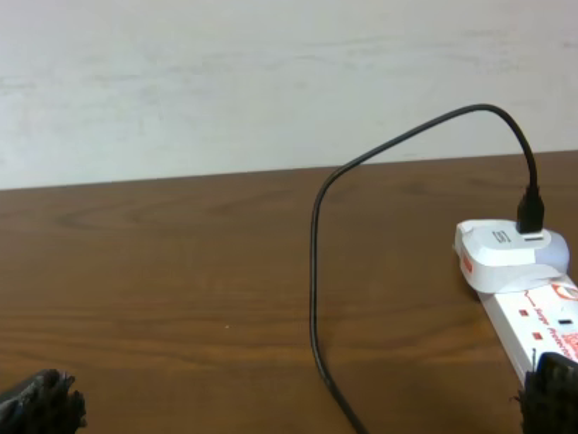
* **forward reach from the gripper tips to the white adapter at (544, 318):** 18.3 centimeters
* **the white adapter at (544, 318) horizontal side vs hand:** right
